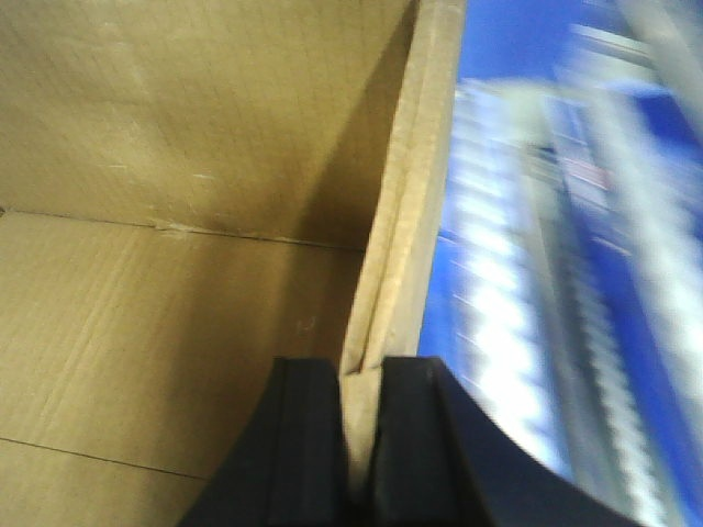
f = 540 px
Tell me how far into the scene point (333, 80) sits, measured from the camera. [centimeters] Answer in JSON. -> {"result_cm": 24.8}
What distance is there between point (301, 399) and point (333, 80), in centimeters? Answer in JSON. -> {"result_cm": 18.1}
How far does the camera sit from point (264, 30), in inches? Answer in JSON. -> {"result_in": 9.3}
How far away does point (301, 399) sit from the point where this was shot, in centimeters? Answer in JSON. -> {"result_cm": 9.9}
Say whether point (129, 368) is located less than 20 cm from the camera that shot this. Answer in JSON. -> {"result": false}
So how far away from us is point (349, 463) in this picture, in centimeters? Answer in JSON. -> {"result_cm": 9.1}
